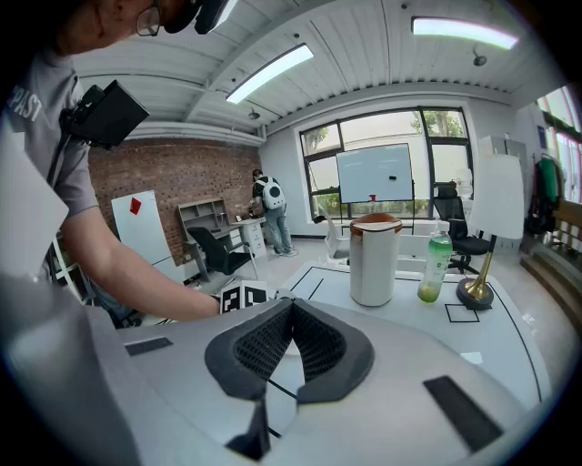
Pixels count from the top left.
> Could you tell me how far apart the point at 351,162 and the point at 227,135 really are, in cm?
237.0 centimeters
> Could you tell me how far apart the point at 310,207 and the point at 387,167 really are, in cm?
192.2 centimeters
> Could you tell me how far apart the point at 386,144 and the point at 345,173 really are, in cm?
121.3 centimeters
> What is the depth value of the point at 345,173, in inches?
84.6 inches
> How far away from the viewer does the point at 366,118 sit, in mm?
2108 millimeters
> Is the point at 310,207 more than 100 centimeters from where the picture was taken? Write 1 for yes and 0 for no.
1
